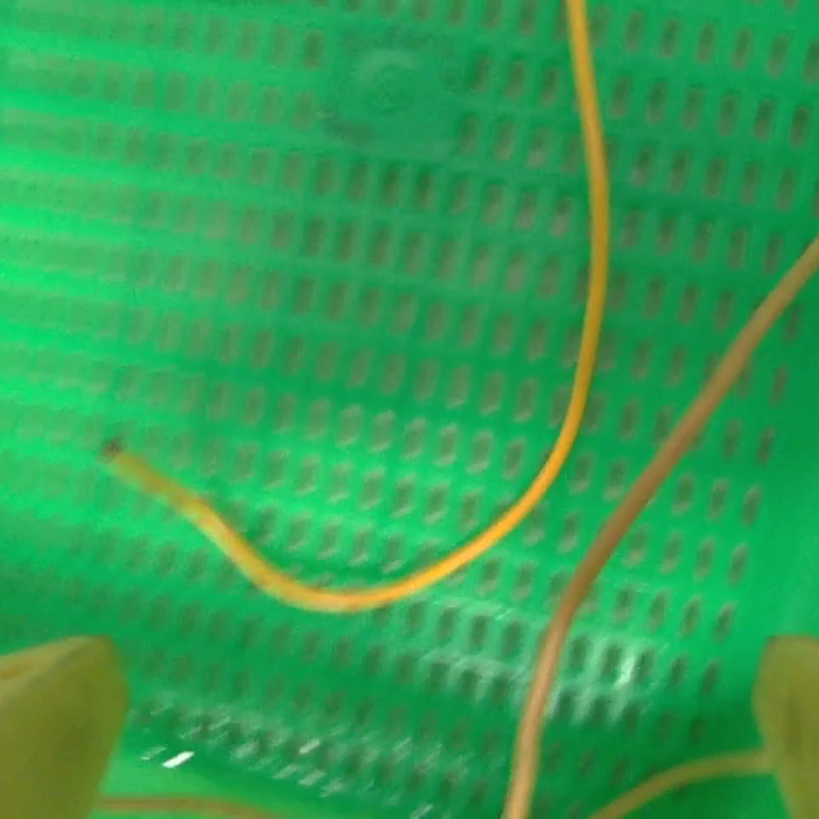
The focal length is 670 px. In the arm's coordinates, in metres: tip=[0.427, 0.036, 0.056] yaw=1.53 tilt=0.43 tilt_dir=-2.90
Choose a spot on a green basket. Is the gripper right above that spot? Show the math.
Green basket: at (260, 239)
Going straight down, the gripper lands at: (466, 585)
Error right in the image ~ -0.041 m
Error up in the image ~ 0.069 m
Image right, in the arm's axes = (cos(yaw), sin(yaw)) = (cos(1.53), sin(1.53)) = (0.041, 0.999)
Image up, in the arm's axes = (-sin(yaw), cos(yaw)) = (-0.999, 0.041)
Move = error right * image right + error up * image up = -0.041 * (0.041, 0.999) + 0.069 * (-0.999, 0.041) = (-0.071, -0.038) m
Target = tip + move = (0.427, 0.036) + (-0.071, -0.038) = (0.356, -0.002) m
Distance to move = sqrt((-0.071)**2 + (-0.038)**2) = 0.081 m
Lined up (within 0.02 m)? 0.081 >= 0.02, so no
